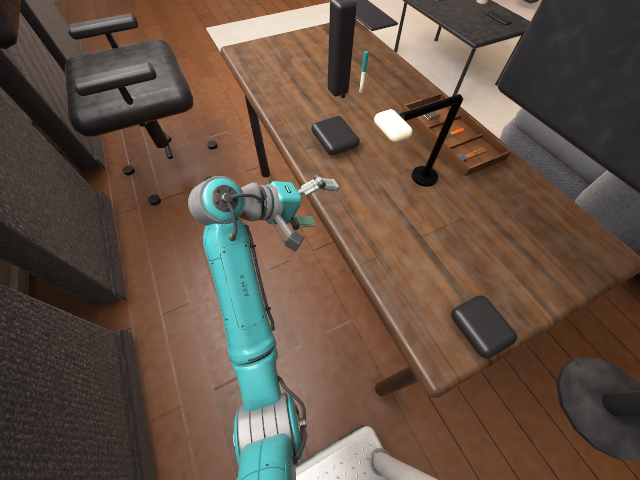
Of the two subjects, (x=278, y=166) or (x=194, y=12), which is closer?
(x=278, y=166)

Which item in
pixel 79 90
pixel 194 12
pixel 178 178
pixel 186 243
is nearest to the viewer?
pixel 79 90

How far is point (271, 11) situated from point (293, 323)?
346.2 cm

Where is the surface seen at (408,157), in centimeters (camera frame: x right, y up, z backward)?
(28.6, 26.7, -95.1)

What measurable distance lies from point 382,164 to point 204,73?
2407 millimetres

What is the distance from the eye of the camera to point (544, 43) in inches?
13.14

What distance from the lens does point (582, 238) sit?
0.794m

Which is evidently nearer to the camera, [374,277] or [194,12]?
[374,277]

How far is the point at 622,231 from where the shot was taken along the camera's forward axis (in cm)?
113.3

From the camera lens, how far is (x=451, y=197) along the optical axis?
865mm

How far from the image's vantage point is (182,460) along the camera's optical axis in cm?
117.1

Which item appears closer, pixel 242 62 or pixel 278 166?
pixel 242 62

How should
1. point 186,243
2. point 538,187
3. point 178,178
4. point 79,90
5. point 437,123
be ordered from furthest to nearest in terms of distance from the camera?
1. point 178,178
2. point 186,243
3. point 79,90
4. point 437,123
5. point 538,187

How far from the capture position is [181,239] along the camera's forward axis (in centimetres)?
170.6

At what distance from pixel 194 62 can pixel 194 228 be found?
6.128 feet

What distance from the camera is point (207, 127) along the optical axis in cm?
222.3

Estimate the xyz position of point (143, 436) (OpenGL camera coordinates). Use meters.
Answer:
(-0.689, -0.767, -1.148)

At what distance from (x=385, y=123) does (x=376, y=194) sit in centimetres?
25.9

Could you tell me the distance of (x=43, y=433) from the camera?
0.767m

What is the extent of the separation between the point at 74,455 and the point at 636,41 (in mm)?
1381

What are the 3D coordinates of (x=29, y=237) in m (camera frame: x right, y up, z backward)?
(-1.000, 0.009, -1.012)

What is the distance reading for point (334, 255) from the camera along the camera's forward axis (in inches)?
65.30

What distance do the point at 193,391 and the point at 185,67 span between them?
2.683m
